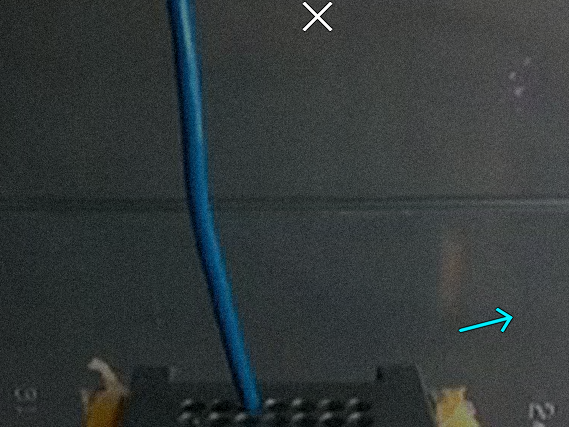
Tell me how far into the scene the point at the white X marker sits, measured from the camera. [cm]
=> I'd estimate 22.6 centimeters.
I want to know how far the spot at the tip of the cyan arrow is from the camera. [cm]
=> Close to 22.9 centimeters.
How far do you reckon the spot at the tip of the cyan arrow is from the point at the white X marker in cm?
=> Roughly 8.9 centimeters in a straight line.
